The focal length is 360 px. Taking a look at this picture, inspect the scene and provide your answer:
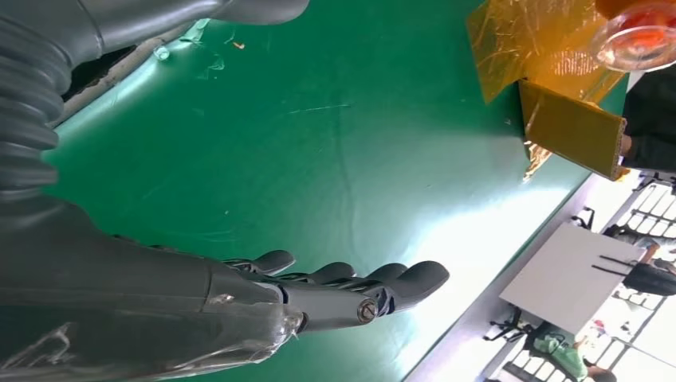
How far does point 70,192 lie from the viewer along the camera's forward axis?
0.185 metres

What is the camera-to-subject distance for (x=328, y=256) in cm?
33.4

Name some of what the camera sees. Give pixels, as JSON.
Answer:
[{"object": "green mat", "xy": [320, 119]}]

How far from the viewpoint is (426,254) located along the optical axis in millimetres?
453
